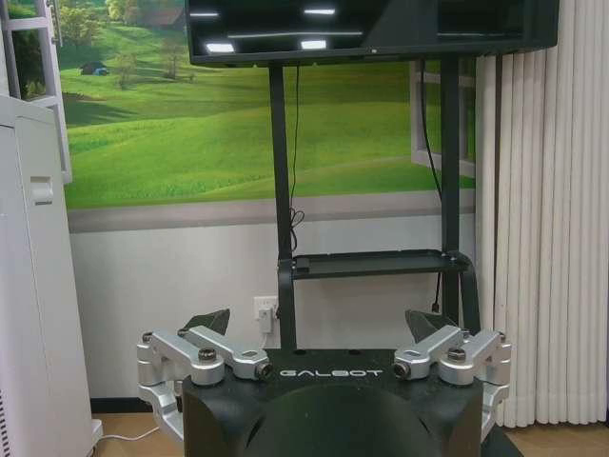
Question: Depth of the spot at pixel (106, 409) from the viewer (centimetres)?
Answer: 139 centimetres

Question: How far is the spot at pixel (244, 295) from me, looking through this camera (centimetres)?
Answer: 133 centimetres

Question: depth from camera for the spot at pixel (517, 440)
Report lengths in centimetres.
Answer: 115 centimetres

